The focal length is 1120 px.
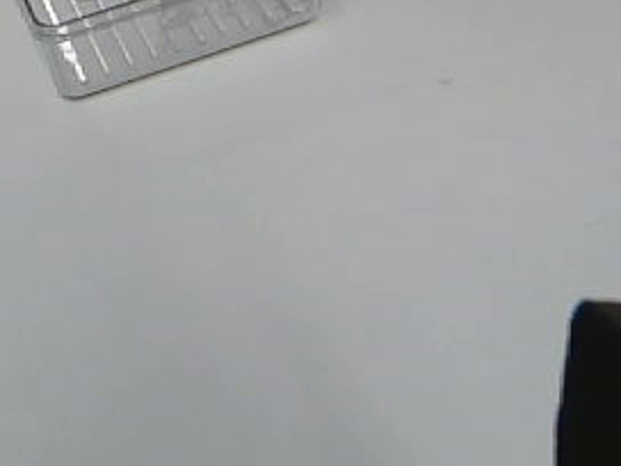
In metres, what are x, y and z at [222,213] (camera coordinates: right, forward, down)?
(-0.034, 0.437, -0.007)

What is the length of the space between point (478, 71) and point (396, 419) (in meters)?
0.16

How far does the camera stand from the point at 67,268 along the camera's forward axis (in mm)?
420

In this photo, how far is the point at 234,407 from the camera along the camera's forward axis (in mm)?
392

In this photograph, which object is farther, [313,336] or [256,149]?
[256,149]

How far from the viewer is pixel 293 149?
456 mm

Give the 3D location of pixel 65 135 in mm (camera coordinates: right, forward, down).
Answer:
(-101, 455, -39)

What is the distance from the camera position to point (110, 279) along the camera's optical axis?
1.369 ft

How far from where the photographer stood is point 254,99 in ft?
1.54

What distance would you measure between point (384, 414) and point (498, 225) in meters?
0.09

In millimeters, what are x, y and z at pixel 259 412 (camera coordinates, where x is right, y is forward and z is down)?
(-18, 391, 60)

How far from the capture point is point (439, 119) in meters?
0.47

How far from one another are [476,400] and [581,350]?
283 mm

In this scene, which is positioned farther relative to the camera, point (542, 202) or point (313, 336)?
point (542, 202)

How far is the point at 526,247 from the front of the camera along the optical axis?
43.4 centimetres

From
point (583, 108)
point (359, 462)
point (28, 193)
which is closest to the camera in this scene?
point (359, 462)

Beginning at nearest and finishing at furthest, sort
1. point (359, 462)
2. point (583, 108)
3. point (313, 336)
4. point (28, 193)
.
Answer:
point (359, 462)
point (313, 336)
point (28, 193)
point (583, 108)

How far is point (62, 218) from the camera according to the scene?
17.00 inches

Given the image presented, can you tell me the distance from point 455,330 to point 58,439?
0.468 feet

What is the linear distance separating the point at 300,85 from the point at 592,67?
124mm

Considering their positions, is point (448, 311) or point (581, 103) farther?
point (581, 103)

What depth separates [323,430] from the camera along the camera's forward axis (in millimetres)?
389

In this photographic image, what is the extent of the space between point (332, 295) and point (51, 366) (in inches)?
4.07
